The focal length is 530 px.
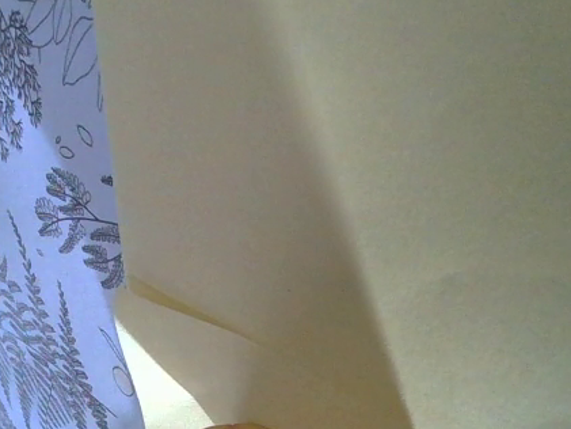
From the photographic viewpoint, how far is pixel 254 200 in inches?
2.82

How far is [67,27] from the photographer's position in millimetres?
91

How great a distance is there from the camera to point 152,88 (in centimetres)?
7.9

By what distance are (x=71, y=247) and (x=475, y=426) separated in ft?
0.303

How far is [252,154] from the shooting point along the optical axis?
6.9 centimetres

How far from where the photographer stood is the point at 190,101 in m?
0.074

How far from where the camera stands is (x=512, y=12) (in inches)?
1.78

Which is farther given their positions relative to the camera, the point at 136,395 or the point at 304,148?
the point at 136,395

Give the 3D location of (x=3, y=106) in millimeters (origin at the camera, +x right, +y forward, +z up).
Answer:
(-67, 121, 26)

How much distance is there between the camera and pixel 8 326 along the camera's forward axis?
17.2 cm

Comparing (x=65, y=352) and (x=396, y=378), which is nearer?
(x=396, y=378)

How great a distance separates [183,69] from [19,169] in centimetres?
7.3

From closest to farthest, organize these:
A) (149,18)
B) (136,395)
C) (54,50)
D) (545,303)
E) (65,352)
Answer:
1. (545,303)
2. (149,18)
3. (54,50)
4. (136,395)
5. (65,352)

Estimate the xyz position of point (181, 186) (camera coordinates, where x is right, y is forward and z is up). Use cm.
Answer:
(-1.6, 8.1, 0.4)

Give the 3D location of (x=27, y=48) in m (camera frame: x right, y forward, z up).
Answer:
(-0.052, 0.104, 0.034)

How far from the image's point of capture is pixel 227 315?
8.3 cm

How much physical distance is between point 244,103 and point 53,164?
2.47 inches

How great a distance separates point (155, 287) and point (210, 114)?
0.123 ft

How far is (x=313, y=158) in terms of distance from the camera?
0.207 feet

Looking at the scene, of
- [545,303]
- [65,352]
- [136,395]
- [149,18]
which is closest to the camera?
[545,303]

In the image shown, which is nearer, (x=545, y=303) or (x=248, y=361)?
(x=545, y=303)

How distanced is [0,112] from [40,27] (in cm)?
3.5
